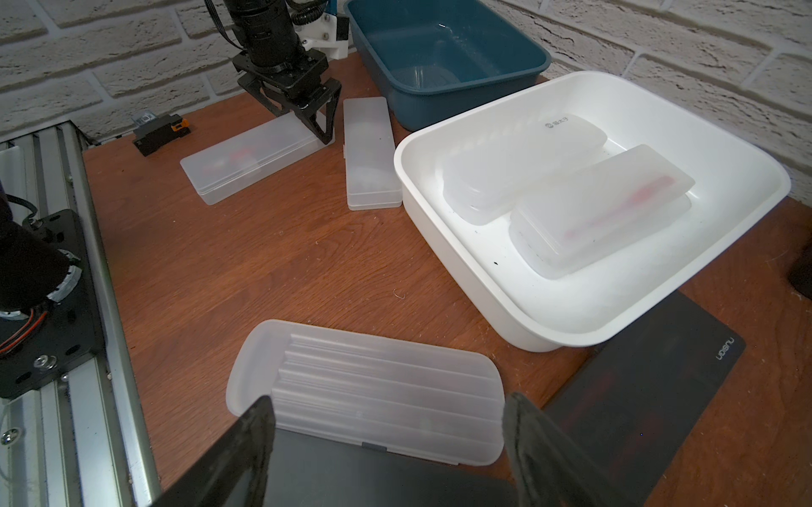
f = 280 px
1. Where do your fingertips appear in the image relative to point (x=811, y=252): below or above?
below
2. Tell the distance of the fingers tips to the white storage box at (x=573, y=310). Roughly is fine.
0.25 meters
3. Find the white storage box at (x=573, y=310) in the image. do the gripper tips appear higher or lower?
lower
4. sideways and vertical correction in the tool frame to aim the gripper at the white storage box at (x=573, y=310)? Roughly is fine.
0.18 meters right, then 0.09 meters down
